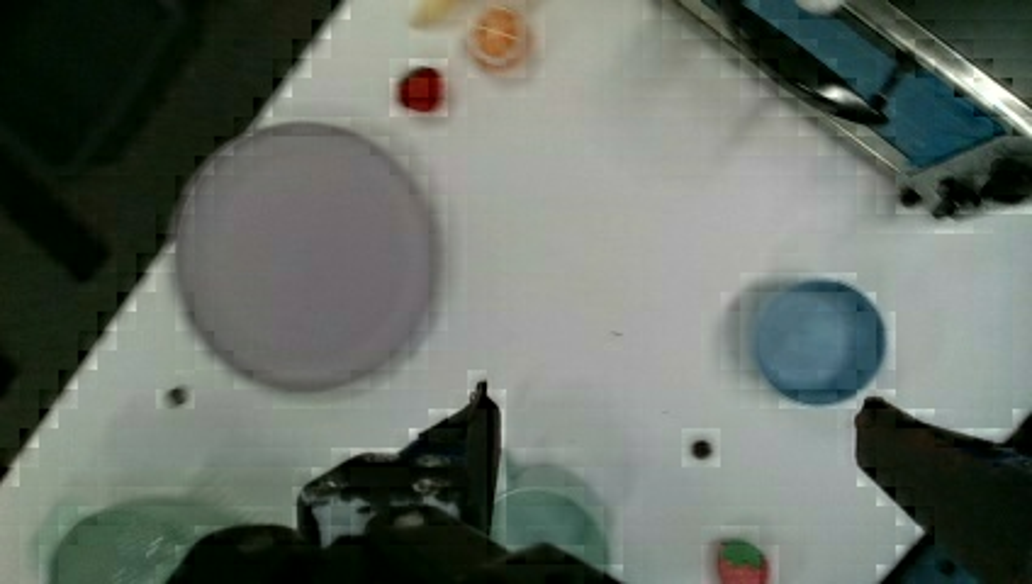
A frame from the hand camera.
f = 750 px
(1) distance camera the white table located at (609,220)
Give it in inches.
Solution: 23.9 inches
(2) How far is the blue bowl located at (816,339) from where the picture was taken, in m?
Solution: 0.599 metres
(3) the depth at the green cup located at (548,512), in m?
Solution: 0.591 metres
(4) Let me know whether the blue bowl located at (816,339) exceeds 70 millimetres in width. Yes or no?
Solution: Yes
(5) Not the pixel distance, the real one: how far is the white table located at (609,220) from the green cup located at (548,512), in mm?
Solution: 237 millimetres
